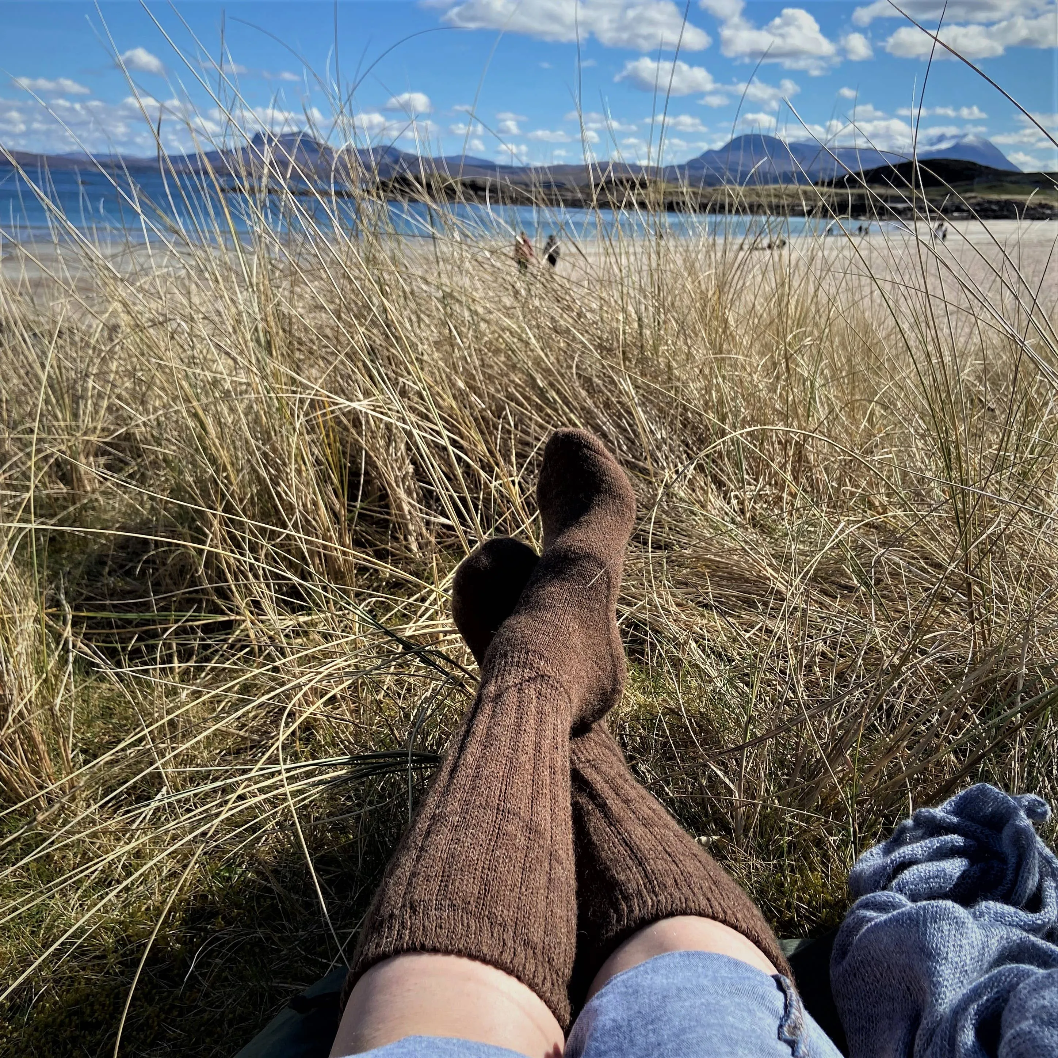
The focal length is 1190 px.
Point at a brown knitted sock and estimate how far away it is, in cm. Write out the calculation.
Pixel: (519, 752)
Edge pixels: (465, 955), (604, 452)
Size in pixels = √((604 − 465)² + (955 − 452)²) = 522 px
Real size ≈ 36.0 cm
Depth = focal length × real size / size in pixels = 1190 × 36.0 / 522 = 82.1 cm
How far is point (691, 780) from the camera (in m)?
0.995
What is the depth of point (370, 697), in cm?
111.4
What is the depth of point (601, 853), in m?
0.842
